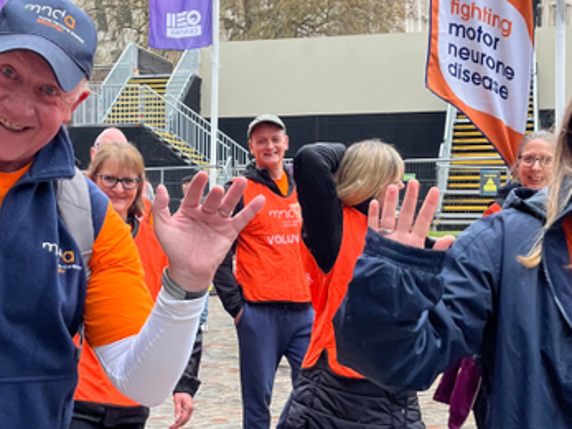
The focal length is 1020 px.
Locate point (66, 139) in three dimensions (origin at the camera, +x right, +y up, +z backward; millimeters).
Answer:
(-528, 181, -2449)

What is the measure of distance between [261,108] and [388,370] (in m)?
26.1

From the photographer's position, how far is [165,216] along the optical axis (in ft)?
7.95

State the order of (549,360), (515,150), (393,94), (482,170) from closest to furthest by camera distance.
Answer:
(549,360)
(515,150)
(482,170)
(393,94)

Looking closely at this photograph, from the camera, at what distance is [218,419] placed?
835 centimetres

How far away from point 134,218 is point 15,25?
7.73 feet

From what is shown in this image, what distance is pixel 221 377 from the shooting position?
1062cm

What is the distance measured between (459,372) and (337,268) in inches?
26.7

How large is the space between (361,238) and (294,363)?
84.5 inches

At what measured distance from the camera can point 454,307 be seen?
220 centimetres

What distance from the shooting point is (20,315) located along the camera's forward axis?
223 centimetres

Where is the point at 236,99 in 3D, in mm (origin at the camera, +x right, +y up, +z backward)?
(-1379, 3187, -28471)

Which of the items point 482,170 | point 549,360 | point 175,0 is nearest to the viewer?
point 549,360

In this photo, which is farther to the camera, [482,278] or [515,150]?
[515,150]

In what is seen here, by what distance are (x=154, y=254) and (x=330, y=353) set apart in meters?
1.01

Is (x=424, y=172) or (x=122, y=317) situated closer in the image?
(x=122, y=317)

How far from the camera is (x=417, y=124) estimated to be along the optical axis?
27544 mm

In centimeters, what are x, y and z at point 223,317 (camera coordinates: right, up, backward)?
(-105, -172, -1703)

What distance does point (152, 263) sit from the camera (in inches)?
179

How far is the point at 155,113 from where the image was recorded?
28.2 meters

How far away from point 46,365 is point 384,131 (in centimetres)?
2569

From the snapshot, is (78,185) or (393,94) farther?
(393,94)

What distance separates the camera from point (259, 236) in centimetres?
630
